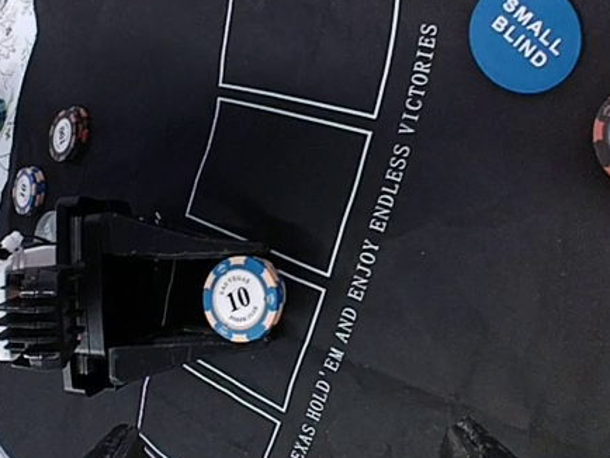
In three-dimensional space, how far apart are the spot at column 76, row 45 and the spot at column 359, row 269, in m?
About 0.279 metres.
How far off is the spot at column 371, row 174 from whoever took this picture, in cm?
It's roughly 21.6 centimetres from the lens.
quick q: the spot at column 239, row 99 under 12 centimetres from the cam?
No.
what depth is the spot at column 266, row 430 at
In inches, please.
It's roughly 9.5 inches from the lens.
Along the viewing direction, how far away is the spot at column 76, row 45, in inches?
Close to 12.8 inches.
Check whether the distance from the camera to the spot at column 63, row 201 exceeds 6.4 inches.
Yes.
